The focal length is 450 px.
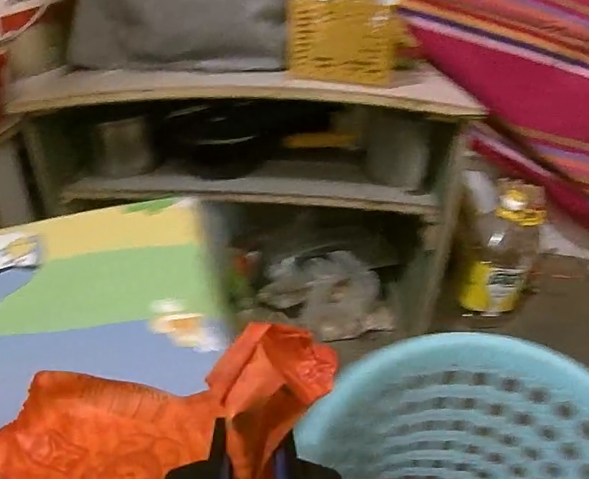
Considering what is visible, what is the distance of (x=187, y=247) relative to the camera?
376 millimetres

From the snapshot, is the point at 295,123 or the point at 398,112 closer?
the point at 398,112

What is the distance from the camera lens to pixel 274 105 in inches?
32.36

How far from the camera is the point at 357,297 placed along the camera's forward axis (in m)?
0.935

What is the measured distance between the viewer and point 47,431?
12.1 cm

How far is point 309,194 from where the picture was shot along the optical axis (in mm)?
774

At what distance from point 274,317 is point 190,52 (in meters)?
0.585

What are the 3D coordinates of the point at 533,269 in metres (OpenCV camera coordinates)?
(0.704, 0.064, 1.193)

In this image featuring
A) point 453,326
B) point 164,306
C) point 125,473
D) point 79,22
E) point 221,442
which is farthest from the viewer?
point 453,326

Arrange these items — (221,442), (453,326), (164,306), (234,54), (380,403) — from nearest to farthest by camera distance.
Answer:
(221,442) → (380,403) → (164,306) → (234,54) → (453,326)

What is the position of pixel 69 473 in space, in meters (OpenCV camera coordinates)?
(-0.071, 0.073, 0.116)

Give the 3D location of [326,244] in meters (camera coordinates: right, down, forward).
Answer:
(0.068, 0.009, 0.958)

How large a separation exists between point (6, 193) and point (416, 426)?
27.95 inches

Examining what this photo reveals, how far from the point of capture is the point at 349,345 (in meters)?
0.950

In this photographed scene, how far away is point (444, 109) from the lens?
617mm

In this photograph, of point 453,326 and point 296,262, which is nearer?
point 296,262

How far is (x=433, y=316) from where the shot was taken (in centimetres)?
103.3

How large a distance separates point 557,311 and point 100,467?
4.182 feet

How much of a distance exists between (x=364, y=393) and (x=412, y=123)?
575 mm

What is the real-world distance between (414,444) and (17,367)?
0.953 feet

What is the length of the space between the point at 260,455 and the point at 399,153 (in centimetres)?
71.5

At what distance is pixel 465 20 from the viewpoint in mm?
855

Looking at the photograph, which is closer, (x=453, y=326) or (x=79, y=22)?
(x=79, y=22)
